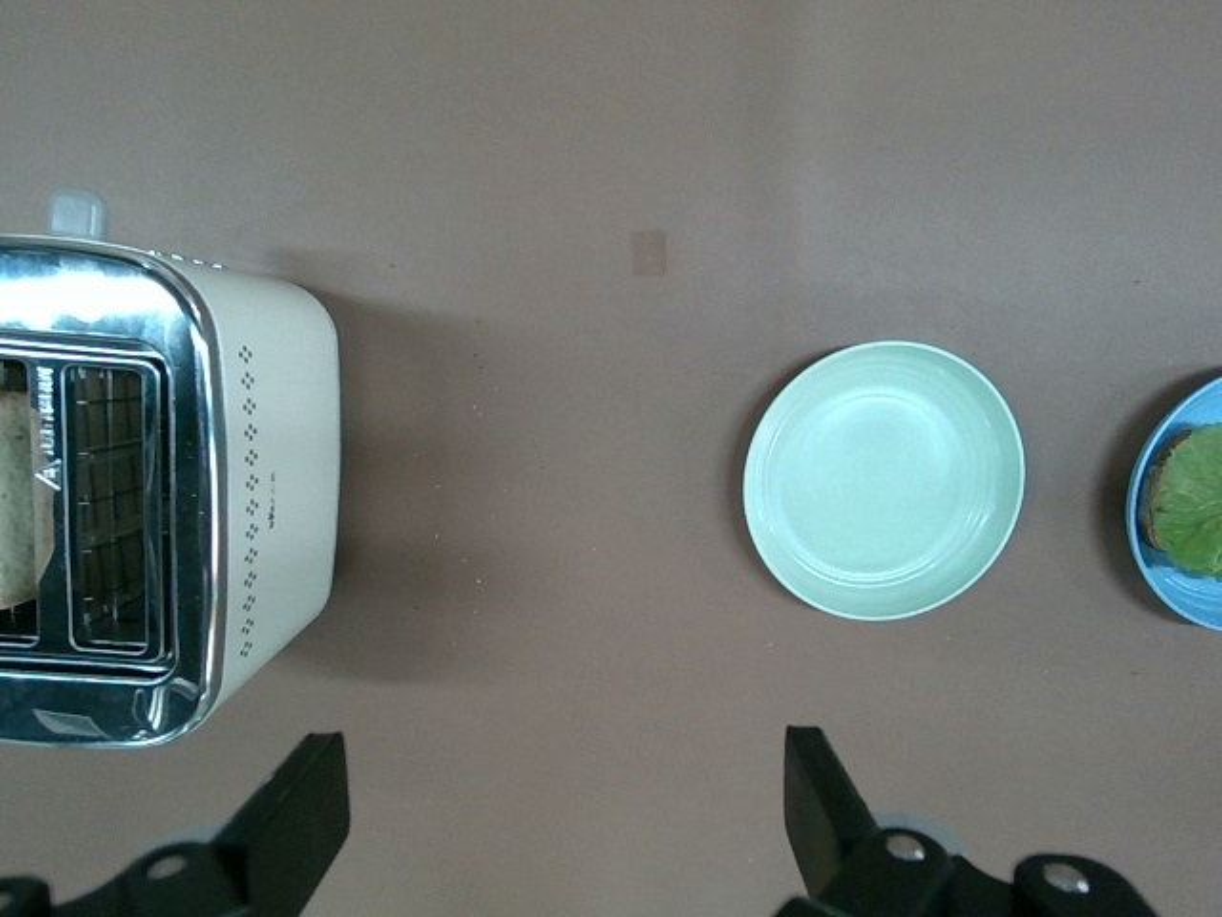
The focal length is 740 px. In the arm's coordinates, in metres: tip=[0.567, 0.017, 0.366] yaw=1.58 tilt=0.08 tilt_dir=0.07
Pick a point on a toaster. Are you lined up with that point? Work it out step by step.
Toaster: pixel (172, 381)
Where the gripper would land: (600, 465)
Gap right in the picture: about -0.191 m
Gap up in the picture: about 0.074 m
Picture right, in the arm's axes = (cos(yaw), sin(yaw)) = (cos(1.58), sin(1.58)) = (-0.009, 1.000)
Picture up, in the arm's axes = (-sin(yaw), cos(yaw)) = (-1.000, -0.009)
Move = gap right * picture right + gap up * picture up = -0.191 * (-0.009, 1.000) + 0.074 * (-1.000, -0.009) = (-0.072, -0.192) m
New position = tip + move = (0.567, 0.017) + (-0.072, -0.192) = (0.495, -0.175) m
Distance to move = sqrt((-0.072)^2 + (-0.192)^2) = 0.205 m
Lined up (within 0.02 m)? 0.205 >= 0.02, so no
